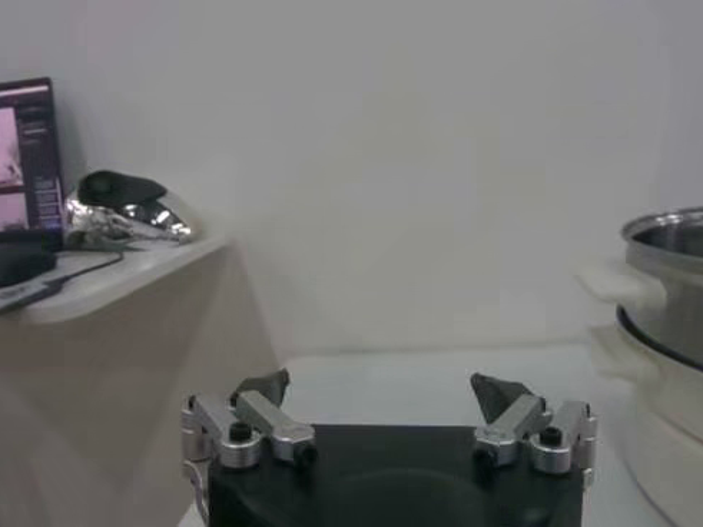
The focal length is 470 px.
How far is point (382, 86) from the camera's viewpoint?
67.2cm

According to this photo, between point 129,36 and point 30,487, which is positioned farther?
point 30,487

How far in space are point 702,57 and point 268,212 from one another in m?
0.64

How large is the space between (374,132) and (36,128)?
1.717 feet

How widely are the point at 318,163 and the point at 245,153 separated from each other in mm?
115

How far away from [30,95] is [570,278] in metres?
0.86

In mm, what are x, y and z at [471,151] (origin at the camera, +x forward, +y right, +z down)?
(669, 172, -160)

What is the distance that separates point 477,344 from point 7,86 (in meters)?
0.83

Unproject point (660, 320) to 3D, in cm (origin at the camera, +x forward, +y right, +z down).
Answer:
(32.4, 21.9, 4.0)

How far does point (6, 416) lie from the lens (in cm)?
91.4

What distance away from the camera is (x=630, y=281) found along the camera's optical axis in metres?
0.34

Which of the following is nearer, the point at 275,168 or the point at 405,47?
the point at 405,47

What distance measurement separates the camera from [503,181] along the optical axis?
0.67 meters

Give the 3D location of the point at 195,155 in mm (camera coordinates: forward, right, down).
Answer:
(738, -242, -168)

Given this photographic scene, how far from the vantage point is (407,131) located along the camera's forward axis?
67.8 cm

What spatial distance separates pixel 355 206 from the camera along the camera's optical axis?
0.71 m

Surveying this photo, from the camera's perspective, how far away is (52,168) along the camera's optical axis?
2.422ft

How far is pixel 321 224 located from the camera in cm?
72.8

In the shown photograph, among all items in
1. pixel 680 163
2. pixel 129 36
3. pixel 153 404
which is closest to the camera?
pixel 680 163

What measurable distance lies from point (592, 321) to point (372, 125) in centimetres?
43.5

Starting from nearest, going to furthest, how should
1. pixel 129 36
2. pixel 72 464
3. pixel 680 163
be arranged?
pixel 680 163, pixel 129 36, pixel 72 464

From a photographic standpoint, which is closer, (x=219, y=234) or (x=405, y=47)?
(x=405, y=47)

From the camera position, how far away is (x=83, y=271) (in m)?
0.53
